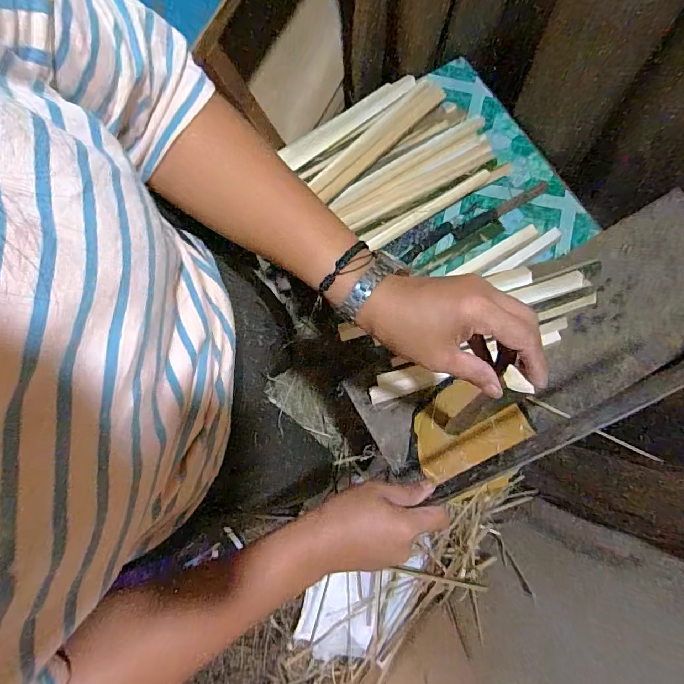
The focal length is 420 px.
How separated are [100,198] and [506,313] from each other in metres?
0.24

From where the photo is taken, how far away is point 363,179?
2.055 feet

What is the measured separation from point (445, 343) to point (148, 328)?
0.19 metres

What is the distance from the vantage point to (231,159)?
29.8 centimetres

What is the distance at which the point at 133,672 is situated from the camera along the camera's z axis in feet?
0.94

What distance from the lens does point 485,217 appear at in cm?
65.9

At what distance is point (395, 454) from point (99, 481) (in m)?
0.43

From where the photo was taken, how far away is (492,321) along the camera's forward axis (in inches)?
10.89

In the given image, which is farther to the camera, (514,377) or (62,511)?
(514,377)

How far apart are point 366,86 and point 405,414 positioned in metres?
0.56

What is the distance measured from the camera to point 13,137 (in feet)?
0.54

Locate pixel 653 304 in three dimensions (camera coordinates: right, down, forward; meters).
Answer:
(0.473, -0.057, 0.637)

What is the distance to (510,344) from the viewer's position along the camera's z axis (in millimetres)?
280

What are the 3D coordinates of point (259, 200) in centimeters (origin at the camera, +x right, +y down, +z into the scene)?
(-6.0, -10.2, 30.5)

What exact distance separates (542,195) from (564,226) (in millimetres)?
61

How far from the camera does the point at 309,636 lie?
832mm

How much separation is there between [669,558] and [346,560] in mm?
450

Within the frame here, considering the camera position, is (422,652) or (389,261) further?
(422,652)

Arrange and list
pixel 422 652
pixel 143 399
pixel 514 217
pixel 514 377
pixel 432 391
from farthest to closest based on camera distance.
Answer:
pixel 422 652 → pixel 514 217 → pixel 432 391 → pixel 514 377 → pixel 143 399

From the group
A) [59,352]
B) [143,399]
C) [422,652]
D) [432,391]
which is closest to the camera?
[59,352]

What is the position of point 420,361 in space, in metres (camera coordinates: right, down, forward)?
(0.056, 0.014, 0.302)

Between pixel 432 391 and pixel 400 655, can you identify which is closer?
pixel 432 391

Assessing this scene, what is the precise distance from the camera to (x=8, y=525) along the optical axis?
0.17 m
